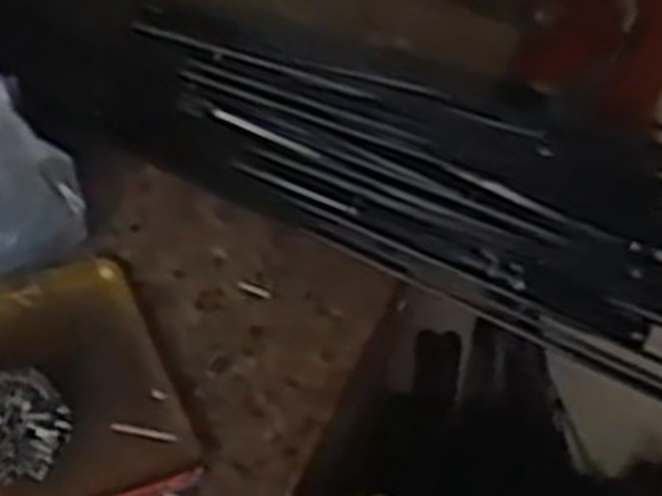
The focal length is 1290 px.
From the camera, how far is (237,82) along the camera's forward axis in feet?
2.124

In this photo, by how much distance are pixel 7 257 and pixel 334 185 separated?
0.527 ft

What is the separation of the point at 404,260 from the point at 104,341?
0.475 ft

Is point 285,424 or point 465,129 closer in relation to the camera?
point 285,424

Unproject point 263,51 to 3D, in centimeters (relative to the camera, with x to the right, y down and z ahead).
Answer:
(-3.5, -10.4, 67.9)

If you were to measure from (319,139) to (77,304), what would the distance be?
0.146 meters

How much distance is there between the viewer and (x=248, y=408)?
0.557 m

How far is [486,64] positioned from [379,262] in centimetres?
16.6

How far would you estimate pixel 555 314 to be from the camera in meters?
0.608

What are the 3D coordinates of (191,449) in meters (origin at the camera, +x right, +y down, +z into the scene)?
(-0.058, 0.084, 0.539)

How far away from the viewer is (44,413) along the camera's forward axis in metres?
0.526

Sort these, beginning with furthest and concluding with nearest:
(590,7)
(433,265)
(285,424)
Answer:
(590,7), (433,265), (285,424)

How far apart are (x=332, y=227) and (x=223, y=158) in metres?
0.063

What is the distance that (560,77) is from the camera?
168.0cm

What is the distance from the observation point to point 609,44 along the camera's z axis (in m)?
1.632

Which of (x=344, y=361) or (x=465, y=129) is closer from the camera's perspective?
(x=344, y=361)

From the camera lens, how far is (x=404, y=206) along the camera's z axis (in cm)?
62.1

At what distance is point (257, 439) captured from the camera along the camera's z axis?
1.791 ft

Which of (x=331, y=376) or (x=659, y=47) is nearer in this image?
(x=331, y=376)

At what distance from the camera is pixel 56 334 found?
56.2 centimetres

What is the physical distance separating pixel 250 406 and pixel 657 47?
120.1 cm

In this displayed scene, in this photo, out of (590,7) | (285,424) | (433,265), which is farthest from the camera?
(590,7)

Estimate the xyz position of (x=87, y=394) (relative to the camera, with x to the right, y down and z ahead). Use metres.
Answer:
(-0.103, 0.063, 0.544)
